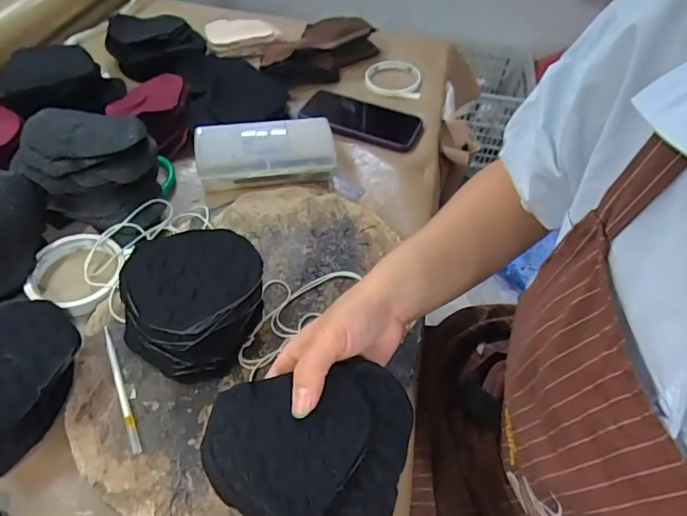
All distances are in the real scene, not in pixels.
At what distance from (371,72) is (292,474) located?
2.047ft

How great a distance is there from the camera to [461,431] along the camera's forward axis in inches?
18.21

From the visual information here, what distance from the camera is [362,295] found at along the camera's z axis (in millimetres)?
352

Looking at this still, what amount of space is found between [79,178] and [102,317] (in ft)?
0.471

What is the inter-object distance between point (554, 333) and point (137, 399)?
320 mm

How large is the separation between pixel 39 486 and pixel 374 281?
0.292 metres

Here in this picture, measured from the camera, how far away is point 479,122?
150.5cm

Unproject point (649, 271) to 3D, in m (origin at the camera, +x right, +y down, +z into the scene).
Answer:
(0.155, 0.007, 0.240)

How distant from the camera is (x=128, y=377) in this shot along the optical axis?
0.396 meters

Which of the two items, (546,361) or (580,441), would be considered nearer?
(580,441)

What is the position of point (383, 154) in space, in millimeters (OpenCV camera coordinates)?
(53, -138, 631)

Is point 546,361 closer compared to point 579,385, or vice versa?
point 579,385

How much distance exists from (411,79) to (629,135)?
20.38 inches

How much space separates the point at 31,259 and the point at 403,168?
0.424 m

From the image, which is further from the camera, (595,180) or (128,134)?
(128,134)

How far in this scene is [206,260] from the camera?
410 millimetres

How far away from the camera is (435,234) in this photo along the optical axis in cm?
39.2

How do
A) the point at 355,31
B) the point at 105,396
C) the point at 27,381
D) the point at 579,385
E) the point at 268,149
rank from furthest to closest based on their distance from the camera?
the point at 355,31, the point at 268,149, the point at 105,396, the point at 27,381, the point at 579,385

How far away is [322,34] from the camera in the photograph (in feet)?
2.483

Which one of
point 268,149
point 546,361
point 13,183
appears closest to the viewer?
point 546,361

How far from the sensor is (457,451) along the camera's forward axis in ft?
1.502

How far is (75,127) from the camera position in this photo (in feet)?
1.540

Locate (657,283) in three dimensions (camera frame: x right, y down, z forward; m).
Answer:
(0.157, 0.013, 0.236)
